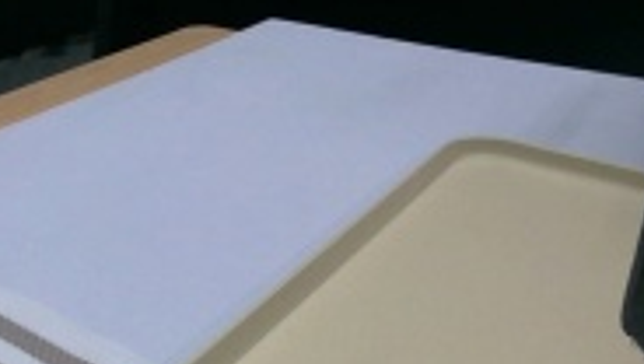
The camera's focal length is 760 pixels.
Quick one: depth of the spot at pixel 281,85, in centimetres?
Roughly 63 centimetres from the viewpoint.

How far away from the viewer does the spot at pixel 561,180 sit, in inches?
Its depth is about 19 inches.

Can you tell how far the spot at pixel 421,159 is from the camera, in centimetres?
About 51 centimetres from the camera.

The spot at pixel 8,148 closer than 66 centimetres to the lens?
Yes.

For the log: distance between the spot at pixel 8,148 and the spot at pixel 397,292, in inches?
Roughly 11 inches in a straight line.

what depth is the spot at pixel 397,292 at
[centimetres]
It's 36 centimetres away.

